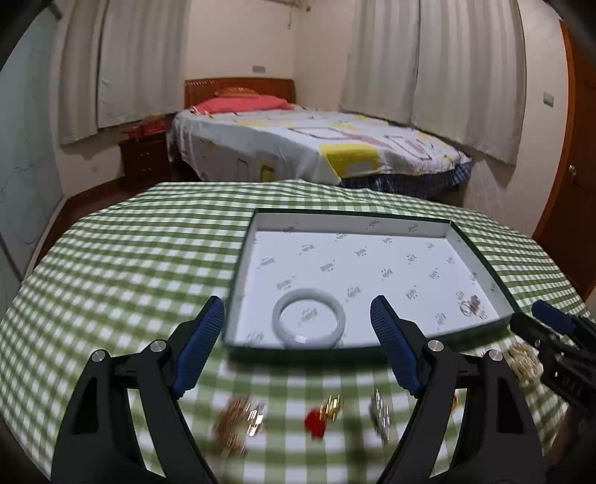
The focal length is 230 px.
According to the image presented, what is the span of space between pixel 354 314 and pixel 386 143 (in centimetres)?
80.9

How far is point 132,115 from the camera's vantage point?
1.497m

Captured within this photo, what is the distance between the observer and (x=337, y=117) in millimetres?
1478

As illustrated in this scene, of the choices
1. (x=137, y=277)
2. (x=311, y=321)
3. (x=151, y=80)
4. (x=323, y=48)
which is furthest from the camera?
(x=323, y=48)

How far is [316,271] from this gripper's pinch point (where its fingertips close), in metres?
0.143

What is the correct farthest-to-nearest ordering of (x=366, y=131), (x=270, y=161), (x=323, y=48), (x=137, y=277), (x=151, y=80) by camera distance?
(x=323, y=48), (x=151, y=80), (x=366, y=131), (x=270, y=161), (x=137, y=277)

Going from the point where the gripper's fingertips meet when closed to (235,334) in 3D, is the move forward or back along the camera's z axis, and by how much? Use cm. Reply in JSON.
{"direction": "forward", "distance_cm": 5.8}

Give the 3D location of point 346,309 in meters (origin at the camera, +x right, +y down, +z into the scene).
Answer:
(0.050, 0.071, 0.226)

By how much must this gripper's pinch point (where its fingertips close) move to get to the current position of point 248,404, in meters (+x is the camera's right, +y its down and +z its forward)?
(-0.038, 0.092, 0.010)

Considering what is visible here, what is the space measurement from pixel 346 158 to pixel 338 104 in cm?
195.7

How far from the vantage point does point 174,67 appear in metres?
1.475

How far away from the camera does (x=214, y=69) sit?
72.13 inches

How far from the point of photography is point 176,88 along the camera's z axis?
1621 mm

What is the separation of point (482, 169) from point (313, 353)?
70.76 inches

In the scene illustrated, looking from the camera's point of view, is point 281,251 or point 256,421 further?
point 281,251

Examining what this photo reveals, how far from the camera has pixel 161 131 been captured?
5.180 ft

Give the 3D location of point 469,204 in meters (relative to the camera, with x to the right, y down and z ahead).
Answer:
(1.305, -0.277, 1.388)

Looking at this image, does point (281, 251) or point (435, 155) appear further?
point (435, 155)

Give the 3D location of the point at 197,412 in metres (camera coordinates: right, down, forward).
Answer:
(-0.078, 0.133, 0.128)

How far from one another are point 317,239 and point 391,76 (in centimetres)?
186.6

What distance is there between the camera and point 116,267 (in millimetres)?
245

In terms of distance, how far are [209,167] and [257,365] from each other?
121.4 cm

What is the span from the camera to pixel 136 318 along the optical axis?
0.190 m

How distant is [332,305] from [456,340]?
0.450 feet

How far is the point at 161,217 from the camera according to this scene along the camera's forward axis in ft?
1.178

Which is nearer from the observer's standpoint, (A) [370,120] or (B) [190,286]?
(B) [190,286]

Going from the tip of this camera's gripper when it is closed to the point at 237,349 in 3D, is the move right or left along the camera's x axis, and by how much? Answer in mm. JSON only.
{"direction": "left", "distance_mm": 45}
